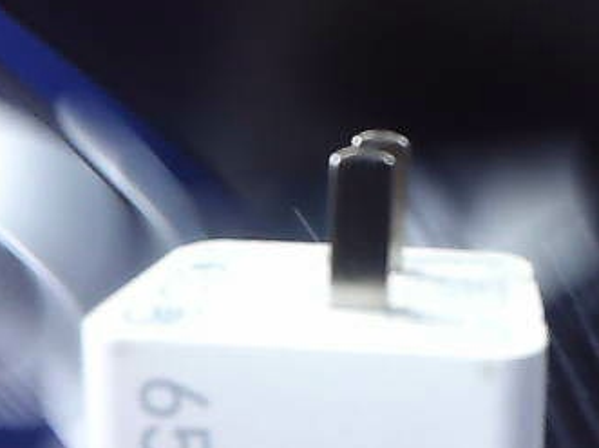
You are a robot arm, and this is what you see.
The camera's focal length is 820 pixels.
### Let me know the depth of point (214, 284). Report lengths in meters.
0.096 m.

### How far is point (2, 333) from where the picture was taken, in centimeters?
63.4 cm.

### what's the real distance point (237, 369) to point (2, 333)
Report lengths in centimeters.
59.2 cm.

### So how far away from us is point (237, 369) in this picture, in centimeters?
8.2 cm.

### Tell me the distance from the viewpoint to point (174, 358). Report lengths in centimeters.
8.2 cm.

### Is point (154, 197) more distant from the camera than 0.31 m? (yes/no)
Yes.

